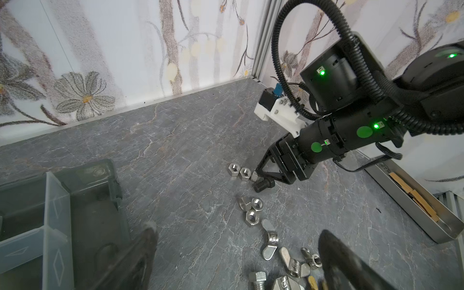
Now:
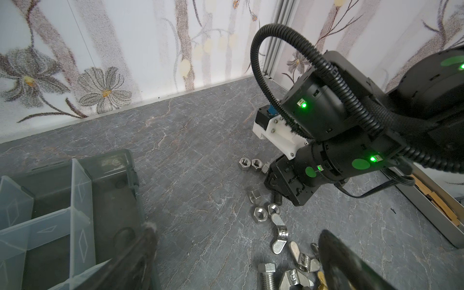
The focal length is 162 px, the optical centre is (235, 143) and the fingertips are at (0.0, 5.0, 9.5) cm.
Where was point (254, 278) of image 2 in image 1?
[245, 288]
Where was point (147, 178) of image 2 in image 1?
[131, 189]
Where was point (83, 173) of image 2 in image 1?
[60, 187]
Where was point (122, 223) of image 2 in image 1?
[104, 239]
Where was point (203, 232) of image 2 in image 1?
[192, 243]
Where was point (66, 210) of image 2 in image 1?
[38, 229]
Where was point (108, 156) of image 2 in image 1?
[88, 168]
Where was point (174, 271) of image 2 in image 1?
[161, 287]
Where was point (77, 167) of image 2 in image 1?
[52, 181]
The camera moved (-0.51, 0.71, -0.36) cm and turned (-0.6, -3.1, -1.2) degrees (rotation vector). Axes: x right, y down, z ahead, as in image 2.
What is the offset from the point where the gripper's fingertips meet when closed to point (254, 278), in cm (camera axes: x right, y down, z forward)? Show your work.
Match in image 1: (245, 288)
Lens distortion: small
With the camera's turn undone = (245, 288) rotated by (0.6, 3.1, 1.2) degrees = (251, 286)
Parallax in y = 286 - 278 = 8 px, too small to triangulate
Depth ≈ 22.6 cm
Right of the camera ≈ 2.6 cm
Down from the camera ≈ 17.7 cm
From the fingertips = (right, down, depth) - fingertips = (2.6, 17.7, 22.6) - (0.0, 5.0, 9.5) = (2.6, 12.7, 13.1) cm
Would closing now pinch that exact spot? no
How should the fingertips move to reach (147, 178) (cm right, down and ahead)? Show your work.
Match in image 1: (131, 189)
Lens distortion: small
With the camera's turn undone = (131, 189) rotated by (0.6, 3.1, 1.2) degrees = (142, 184)
Parallax in y = 184 - 178 = 6 px, too small to triangulate
Depth ≈ 28.4 cm
Right of the camera ≈ -15.6 cm
Down from the camera ≈ 5.9 cm
From the fingertips = (right, down, depth) - fingertips = (-15.6, 5.9, 28.4) - (0.0, 5.0, 9.5) = (-15.6, 0.9, 18.9) cm
Would closing now pinch that exact spot? no
